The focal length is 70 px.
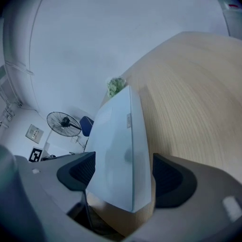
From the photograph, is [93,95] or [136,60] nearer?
[136,60]

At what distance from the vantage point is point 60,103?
1.175 meters

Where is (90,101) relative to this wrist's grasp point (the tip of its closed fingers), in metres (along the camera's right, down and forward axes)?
(-0.498, -0.358, 0.977)

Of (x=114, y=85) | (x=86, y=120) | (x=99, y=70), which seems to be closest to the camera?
(x=114, y=85)

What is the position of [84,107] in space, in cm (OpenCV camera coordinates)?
(-65.5, -24.2, 121.2)

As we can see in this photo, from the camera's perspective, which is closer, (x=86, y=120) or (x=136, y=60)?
(x=136, y=60)

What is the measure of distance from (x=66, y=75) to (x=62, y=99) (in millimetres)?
571

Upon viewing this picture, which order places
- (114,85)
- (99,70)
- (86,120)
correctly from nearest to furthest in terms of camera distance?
(114,85) < (99,70) < (86,120)

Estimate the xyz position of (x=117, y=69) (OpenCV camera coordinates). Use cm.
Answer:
(-3.6, -52.7, 64.0)

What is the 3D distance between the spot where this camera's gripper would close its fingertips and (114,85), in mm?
442

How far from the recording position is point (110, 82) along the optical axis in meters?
0.445

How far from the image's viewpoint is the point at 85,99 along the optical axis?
1.052 meters

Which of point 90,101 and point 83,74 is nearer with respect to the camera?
point 83,74

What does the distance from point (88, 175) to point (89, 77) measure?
942 mm

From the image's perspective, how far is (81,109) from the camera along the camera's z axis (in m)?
1.275

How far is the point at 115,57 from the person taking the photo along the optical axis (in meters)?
0.538

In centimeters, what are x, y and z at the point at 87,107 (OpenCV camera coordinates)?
(-60.6, -24.0, 121.0)

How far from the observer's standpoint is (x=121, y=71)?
65.5cm

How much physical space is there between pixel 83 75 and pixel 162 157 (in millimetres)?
998

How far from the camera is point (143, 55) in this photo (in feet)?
1.617

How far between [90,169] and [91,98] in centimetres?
110.9

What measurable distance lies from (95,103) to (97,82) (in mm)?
387

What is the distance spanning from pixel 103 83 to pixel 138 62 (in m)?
0.467

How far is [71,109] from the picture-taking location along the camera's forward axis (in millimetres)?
1292

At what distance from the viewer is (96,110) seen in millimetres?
1256

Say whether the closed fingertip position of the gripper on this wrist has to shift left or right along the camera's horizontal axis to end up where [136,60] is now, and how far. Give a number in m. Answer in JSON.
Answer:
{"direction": "right", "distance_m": 0.143}
